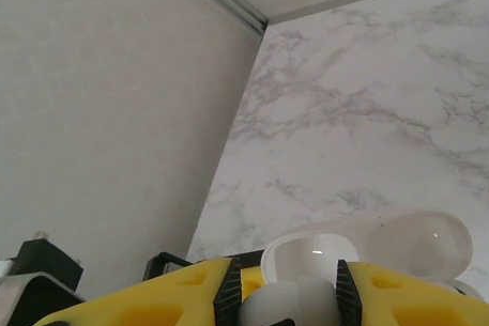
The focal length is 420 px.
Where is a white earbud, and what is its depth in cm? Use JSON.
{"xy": [285, 315], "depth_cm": 8.2}
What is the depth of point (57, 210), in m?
0.620
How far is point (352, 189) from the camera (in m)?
0.544
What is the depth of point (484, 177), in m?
0.438
